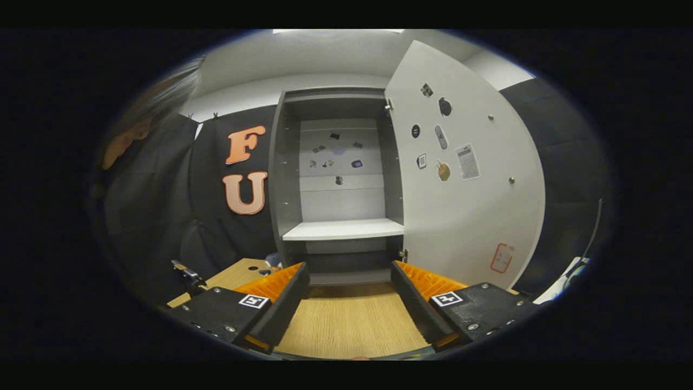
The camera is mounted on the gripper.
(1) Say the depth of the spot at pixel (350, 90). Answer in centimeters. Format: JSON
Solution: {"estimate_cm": 24.8}
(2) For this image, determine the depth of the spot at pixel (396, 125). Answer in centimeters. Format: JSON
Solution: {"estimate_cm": 20.8}
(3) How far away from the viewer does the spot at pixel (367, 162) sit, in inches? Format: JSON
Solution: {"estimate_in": 13.6}
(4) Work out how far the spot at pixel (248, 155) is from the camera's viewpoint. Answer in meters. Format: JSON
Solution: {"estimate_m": 0.477}
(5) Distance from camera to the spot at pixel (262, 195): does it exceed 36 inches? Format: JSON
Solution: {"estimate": false}
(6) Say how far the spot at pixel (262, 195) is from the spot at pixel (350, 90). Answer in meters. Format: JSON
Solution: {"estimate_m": 0.411}
